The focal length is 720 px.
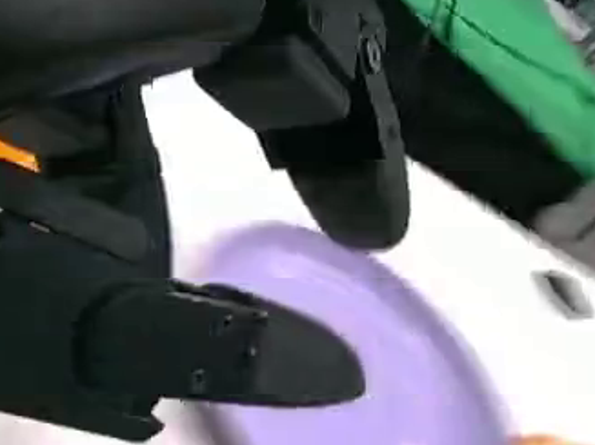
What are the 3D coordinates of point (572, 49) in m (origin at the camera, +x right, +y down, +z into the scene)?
(0.397, -0.252, 1.047)

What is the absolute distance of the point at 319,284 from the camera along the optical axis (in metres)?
0.413

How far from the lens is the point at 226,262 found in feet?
1.205

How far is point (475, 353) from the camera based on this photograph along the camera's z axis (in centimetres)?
48.3

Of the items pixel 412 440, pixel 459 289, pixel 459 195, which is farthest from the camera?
pixel 459 195

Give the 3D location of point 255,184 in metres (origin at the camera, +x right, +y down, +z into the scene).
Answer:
(-0.027, -0.024, 0.457)

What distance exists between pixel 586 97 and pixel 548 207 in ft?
0.464

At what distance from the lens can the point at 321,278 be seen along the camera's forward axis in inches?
16.35

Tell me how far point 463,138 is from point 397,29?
159 millimetres

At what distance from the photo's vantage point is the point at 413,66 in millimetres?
795

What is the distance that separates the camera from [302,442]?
0.322 metres

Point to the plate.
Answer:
(368, 411)

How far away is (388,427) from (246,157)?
0.658ft

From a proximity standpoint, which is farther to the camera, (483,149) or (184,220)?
(483,149)

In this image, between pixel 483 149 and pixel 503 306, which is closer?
pixel 503 306

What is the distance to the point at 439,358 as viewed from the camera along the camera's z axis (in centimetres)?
42.6

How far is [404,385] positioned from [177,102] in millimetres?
230

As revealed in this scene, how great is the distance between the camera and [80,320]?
0.094m
